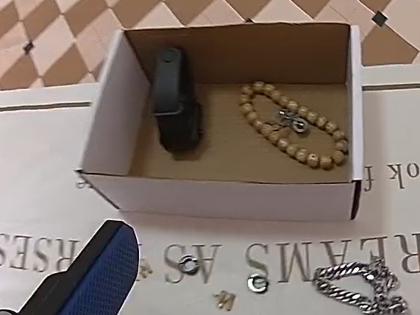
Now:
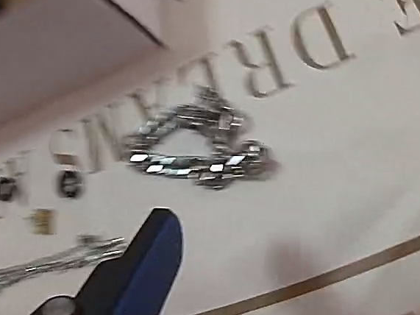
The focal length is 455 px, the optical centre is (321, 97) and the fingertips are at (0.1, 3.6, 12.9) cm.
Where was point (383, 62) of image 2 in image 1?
out of view
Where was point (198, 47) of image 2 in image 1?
[377, 230]
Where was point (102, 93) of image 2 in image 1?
[298, 232]
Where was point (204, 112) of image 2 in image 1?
[376, 272]
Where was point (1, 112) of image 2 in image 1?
[207, 212]
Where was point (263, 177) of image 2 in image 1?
out of view
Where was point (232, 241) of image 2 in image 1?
out of view
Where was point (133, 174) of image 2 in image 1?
[315, 292]
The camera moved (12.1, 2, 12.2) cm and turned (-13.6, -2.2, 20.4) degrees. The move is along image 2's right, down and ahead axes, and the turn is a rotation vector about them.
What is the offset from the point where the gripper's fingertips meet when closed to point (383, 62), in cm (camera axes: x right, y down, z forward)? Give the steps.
Same point in image 1: out of view, so can't triangulate
Estimated depth ≈ 17.5 cm
Right of the camera = (x - centre x) * depth / focal length = (383 - 321) * 17.5 / 455 = 2.4 cm
Down from the camera = (y - centre y) * depth / focal length = (62 - 97) * 17.5 / 455 = -1.3 cm
From the fingertips = (right, down, depth) - fingertips = (2.4, -1.3, 17.5) - (0.1, 3.6, 12.9) = (2.3, -4.9, 4.6) cm
Between the fingers? no
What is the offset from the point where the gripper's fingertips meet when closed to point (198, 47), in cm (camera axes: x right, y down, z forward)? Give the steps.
Same point in image 1: (377, 230)
Lens distortion: small
Without the rotation = (377, 230) rotated by (13.6, 2.2, -20.4) degrees = (415, 91)
Parallax in x = 415 - 198 = 217 px
Pixels from centre = 415 - 321 = 94 px
Depth = (focal length * move right - pixels from centre * move ahead) / parallax = (455 * 12.1 - 94 * 12.2) / 217 = (5505.5 - 1146.8) / 217 = 4358.7 / 217 = 20.1 cm
Right of the camera ≈ -5.6 cm
Down from the camera ≈ -2.3 cm
From the fingertips = (right, down, depth) - fingertips = (-5.6, -2.3, 20.1) - (0.1, 3.6, 12.9) = (-5.7, -5.9, 7.2) cm
Between the fingers? no
